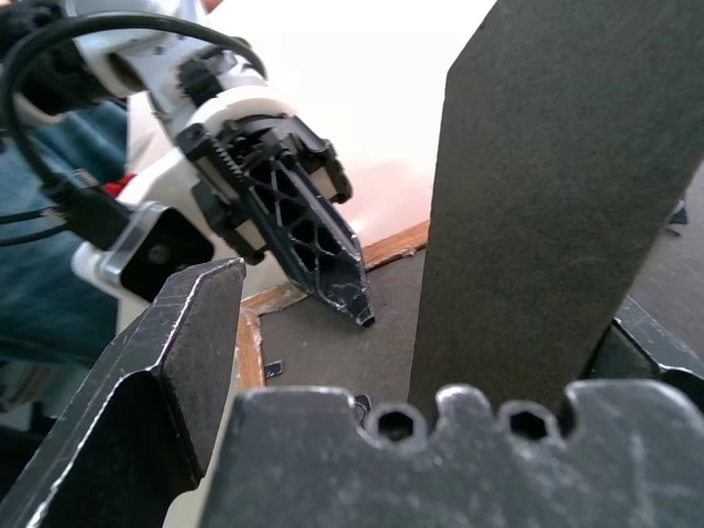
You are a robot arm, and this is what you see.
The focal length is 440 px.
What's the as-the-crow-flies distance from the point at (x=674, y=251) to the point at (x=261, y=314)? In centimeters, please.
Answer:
Approximately 17.6 centimeters.
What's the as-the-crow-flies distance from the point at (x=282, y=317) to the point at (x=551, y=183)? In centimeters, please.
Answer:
Approximately 16.4 centimeters.
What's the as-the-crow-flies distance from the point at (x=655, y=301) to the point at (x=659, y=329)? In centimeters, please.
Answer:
Approximately 8.4 centimeters.
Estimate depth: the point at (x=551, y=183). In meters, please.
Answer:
Approximately 0.072 meters.
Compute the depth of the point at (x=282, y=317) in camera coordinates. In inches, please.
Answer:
Approximately 8.5 inches.
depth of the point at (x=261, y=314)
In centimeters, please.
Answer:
Approximately 22.5 centimeters.
